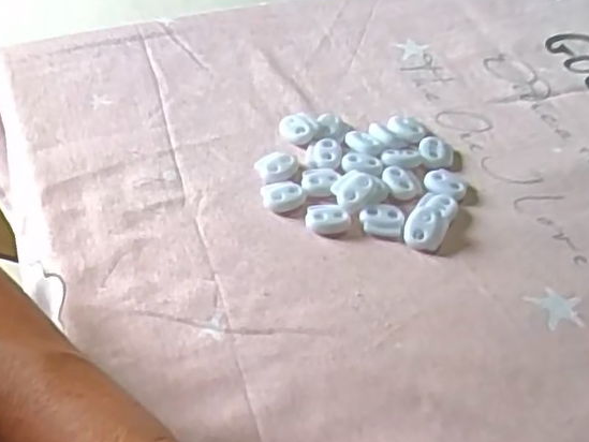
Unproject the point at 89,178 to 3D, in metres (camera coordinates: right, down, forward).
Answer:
(-0.105, -0.022, 0.352)

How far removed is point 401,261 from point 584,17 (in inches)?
11.35

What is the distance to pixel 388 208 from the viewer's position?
351 millimetres

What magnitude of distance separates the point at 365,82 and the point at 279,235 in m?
0.142

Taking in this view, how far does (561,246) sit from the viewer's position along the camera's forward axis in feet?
1.160

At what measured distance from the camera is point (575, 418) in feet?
0.944

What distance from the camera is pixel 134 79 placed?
408 mm

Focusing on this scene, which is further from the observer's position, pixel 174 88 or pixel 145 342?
pixel 174 88

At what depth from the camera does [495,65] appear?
0.460 m

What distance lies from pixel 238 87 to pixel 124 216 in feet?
0.393

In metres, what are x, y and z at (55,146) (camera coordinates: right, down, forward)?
(-0.127, -0.040, 0.366)

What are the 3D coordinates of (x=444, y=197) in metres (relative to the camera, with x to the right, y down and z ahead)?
(0.076, -0.012, 0.360)

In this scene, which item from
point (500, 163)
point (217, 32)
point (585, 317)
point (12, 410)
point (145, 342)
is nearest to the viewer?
point (12, 410)

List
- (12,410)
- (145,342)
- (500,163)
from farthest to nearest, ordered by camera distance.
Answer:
(500,163) > (145,342) > (12,410)

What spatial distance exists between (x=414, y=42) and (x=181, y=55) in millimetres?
155

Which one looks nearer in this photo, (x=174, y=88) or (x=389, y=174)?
(x=389, y=174)

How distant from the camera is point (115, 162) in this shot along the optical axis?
36.2cm

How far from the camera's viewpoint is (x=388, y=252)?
341mm

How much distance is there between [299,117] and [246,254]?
102mm

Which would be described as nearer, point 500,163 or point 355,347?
point 355,347

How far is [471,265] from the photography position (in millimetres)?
336

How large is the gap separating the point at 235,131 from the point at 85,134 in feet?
0.269

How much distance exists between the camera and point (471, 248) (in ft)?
1.138
